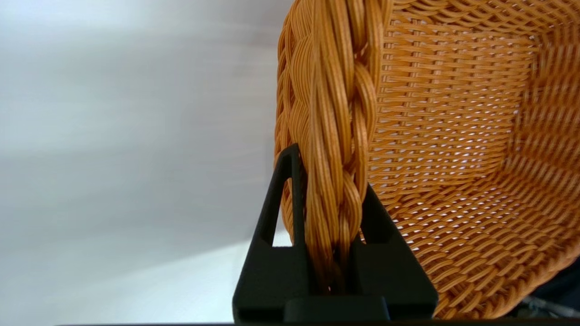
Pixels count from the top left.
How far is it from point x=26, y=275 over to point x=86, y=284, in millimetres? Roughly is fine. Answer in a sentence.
The straight-line distance between point x=26, y=275 and point x=86, y=284 is 35 mm.

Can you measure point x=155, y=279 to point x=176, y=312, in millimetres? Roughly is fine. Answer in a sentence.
Measured in 3D, the distance from point x=155, y=279 to point x=176, y=312 is 45 mm.

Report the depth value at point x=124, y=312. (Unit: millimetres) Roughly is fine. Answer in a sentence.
The depth of point x=124, y=312 is 236 mm.

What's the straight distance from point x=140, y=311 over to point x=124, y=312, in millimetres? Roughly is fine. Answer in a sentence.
The segment joining point x=140, y=311 and point x=124, y=312 has a length of 12 mm.

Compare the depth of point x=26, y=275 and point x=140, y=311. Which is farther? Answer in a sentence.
Of point x=26, y=275 and point x=140, y=311, the one farther from the camera is point x=140, y=311.

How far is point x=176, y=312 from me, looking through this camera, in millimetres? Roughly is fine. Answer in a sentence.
The depth of point x=176, y=312 is 261 mm.

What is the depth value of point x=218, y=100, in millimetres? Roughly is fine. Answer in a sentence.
The depth of point x=218, y=100 is 214 mm.

